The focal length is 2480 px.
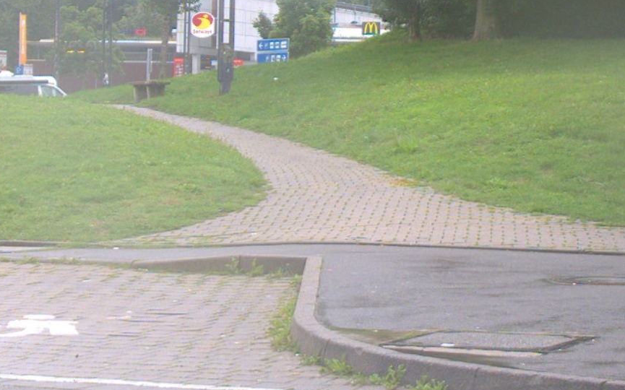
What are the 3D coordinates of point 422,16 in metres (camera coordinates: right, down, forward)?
(2.38, -3.86, 53.90)

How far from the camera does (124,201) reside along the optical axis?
2485 centimetres

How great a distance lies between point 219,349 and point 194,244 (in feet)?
22.5

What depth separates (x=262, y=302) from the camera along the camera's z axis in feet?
56.9

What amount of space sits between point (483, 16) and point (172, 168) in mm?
24897

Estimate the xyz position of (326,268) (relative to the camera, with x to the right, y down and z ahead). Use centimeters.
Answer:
(11, 55, 1886)

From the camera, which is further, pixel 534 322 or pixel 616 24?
pixel 616 24

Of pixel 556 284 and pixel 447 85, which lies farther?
pixel 447 85

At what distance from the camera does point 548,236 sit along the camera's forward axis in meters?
21.0

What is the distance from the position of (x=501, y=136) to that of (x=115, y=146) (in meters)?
5.15

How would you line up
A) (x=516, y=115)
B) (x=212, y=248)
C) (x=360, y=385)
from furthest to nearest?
(x=516, y=115)
(x=212, y=248)
(x=360, y=385)

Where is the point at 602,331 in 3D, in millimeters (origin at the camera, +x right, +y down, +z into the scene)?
(1637, 765, 14119)

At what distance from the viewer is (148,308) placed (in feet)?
55.2

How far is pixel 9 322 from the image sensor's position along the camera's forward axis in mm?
16234

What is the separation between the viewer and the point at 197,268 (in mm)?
19413

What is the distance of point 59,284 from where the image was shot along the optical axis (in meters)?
18.5

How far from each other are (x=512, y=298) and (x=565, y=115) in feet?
48.0

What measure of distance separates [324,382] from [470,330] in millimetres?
1551

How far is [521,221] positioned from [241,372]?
31.6 ft

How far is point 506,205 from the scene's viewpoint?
956 inches

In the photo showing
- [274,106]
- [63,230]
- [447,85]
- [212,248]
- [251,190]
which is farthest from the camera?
[274,106]

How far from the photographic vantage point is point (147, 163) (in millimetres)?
26511

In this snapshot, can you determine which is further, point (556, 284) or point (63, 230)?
point (63, 230)
